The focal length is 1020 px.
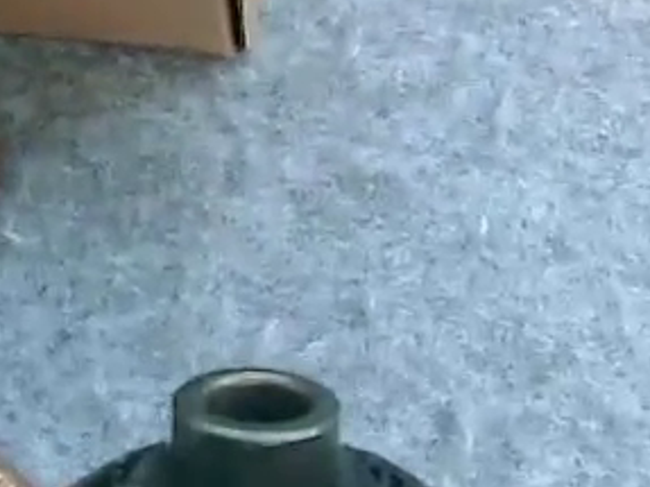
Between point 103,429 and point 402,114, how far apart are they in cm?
9.1

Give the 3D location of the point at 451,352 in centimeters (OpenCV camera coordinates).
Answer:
(2.6, 2.2, 20.6)

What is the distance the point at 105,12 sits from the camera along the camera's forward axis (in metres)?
0.213

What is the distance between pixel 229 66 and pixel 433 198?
54 millimetres

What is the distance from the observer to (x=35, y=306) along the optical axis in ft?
0.698

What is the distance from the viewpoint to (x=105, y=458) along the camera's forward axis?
0.201 m

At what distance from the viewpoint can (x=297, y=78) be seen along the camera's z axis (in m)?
0.227

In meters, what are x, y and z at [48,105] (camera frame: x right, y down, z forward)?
(-0.060, -0.030, 0.228)

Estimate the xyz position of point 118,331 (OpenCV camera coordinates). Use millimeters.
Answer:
(-42, 18, 210)

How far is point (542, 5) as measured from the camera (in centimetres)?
23.1

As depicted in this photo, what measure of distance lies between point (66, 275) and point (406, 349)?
2.84 inches

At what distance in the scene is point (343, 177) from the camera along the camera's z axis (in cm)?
21.9

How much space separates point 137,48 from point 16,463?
0.304ft

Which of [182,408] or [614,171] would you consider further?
[614,171]

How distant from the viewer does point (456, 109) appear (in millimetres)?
223

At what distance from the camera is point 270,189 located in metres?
0.219

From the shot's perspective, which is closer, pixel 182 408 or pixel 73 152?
pixel 182 408

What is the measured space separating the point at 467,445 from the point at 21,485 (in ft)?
0.282

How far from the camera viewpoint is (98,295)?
213 mm

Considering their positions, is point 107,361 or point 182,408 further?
point 107,361

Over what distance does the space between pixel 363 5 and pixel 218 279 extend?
0.071 m
